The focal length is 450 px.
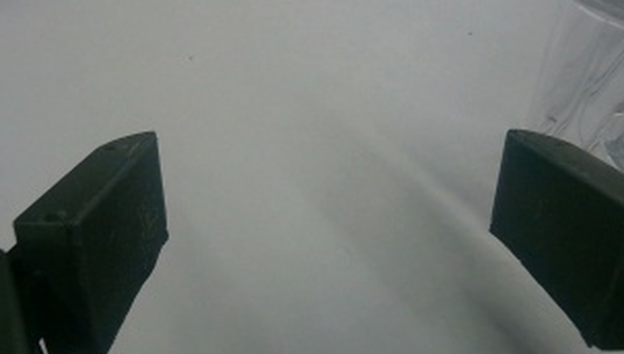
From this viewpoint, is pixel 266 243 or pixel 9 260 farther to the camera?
pixel 266 243

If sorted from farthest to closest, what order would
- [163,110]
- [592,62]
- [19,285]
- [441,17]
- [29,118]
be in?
[29,118] > [163,110] > [441,17] > [592,62] > [19,285]

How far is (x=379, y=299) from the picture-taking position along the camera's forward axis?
0.436 feet

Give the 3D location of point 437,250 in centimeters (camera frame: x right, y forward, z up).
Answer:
(3.7, 13.3, -2.1)

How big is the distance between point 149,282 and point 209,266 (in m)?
0.024

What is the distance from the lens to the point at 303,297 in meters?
0.140

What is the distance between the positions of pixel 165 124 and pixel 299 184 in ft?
0.216

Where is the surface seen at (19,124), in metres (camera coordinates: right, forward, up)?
(-0.138, 0.205, 0.025)

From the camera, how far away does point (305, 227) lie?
0.148 m

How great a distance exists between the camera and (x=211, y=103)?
0.178 metres

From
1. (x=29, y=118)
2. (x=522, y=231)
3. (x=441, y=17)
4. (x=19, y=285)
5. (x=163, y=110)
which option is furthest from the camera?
(x=29, y=118)

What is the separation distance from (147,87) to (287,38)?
6.5 cm

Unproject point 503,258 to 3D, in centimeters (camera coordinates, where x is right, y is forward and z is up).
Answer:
(5.4, 12.8, -2.3)

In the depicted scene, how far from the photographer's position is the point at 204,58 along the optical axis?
0.187 meters

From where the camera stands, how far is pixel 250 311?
0.142 metres

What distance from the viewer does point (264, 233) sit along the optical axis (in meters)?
0.151

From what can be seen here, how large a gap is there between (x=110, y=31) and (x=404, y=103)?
0.488 feet

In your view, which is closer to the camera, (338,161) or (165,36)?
(338,161)

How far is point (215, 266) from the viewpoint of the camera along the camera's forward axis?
0.497 feet

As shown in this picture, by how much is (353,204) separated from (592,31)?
0.094 meters

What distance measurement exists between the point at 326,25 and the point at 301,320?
11.0 centimetres

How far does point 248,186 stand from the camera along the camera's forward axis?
159 mm
